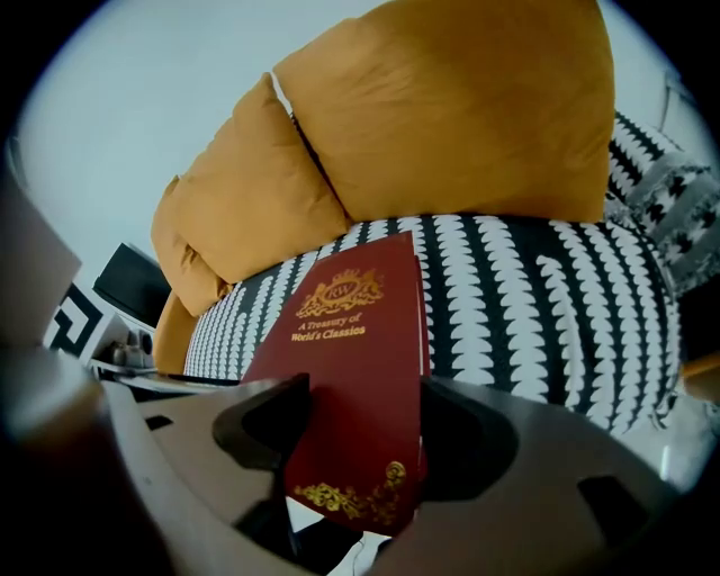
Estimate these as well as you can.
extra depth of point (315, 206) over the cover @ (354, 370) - 21 cm
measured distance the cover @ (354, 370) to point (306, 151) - 36 cm
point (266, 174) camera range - 25 cm
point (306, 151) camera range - 25 cm
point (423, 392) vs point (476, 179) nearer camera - point (423, 392)
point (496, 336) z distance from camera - 16 cm
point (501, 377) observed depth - 14 cm
